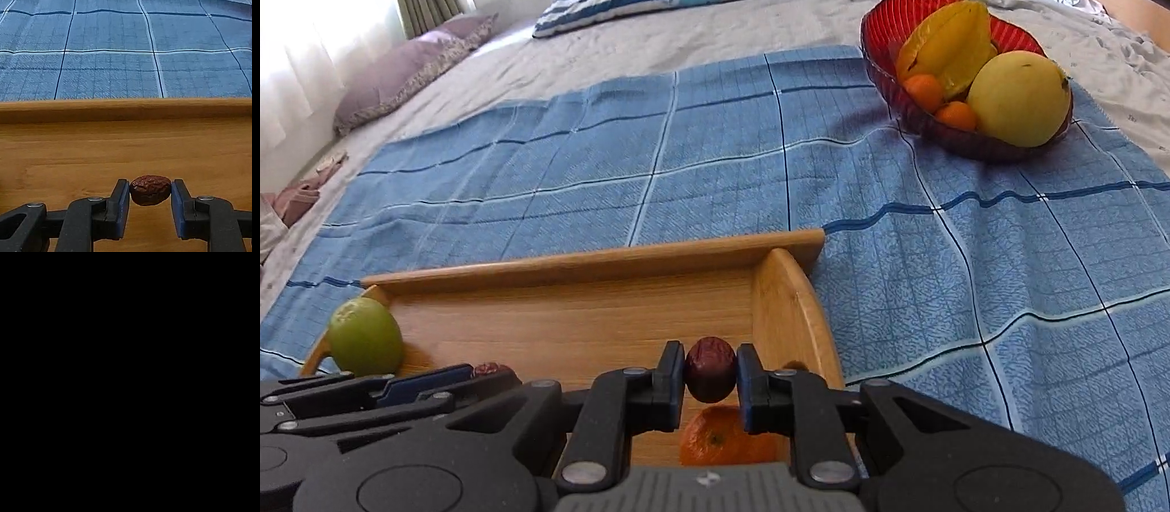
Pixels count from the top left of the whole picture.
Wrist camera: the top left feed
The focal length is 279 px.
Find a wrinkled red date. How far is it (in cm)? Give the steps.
Pixel: (151, 190)
Endpoints: (150, 174), (150, 205)
Span in pixels = 205 - 174 = 31 px
Actual span: about 1.7 cm
Distance from the camera = focal length * actual span / span in pixels = 279 * 1.7 / 31 = 15.3 cm
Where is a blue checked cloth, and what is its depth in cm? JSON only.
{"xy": [97, 44], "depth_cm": 33.0}
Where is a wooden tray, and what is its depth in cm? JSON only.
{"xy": [97, 109], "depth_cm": 23.0}
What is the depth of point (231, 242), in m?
0.071
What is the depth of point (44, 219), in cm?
8.9
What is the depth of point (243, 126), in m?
0.258
